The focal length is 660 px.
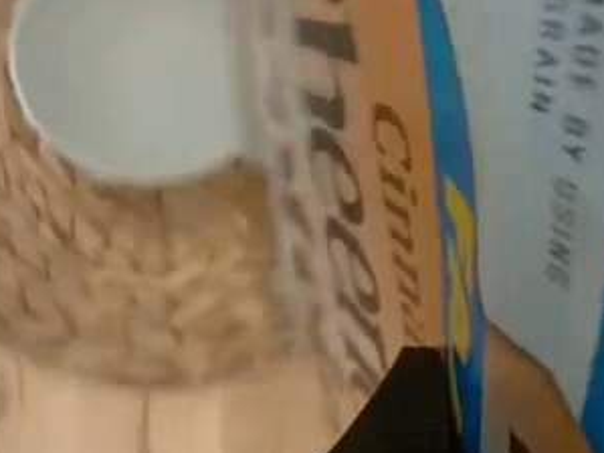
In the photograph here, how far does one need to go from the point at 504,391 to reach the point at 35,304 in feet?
1.360

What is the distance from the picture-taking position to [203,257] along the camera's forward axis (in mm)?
452

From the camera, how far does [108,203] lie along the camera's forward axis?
0.455 m

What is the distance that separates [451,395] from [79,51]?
1.282 ft

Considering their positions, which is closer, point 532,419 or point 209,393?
point 532,419

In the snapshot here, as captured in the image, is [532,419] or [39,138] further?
[39,138]

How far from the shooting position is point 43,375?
43.9 centimetres

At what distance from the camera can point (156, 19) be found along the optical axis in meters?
0.437

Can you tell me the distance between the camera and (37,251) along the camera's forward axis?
1.465 feet

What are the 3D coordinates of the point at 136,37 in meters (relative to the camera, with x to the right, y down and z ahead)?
(-0.102, -0.118, 0.434)

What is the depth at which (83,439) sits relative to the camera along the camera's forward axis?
0.434 meters

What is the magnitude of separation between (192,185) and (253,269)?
0.071 metres

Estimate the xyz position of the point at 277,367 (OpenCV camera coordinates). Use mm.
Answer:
(-15, 95, 449)

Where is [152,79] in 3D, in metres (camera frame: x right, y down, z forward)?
(-0.091, -0.091, 0.429)

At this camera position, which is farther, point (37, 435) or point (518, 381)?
point (37, 435)

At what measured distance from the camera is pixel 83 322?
44.1 centimetres

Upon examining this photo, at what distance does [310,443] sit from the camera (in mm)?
442

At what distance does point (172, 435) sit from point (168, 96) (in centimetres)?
21.8

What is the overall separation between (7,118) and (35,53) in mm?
77

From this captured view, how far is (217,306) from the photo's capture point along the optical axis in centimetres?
44.7

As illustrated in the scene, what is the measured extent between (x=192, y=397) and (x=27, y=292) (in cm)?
12.4
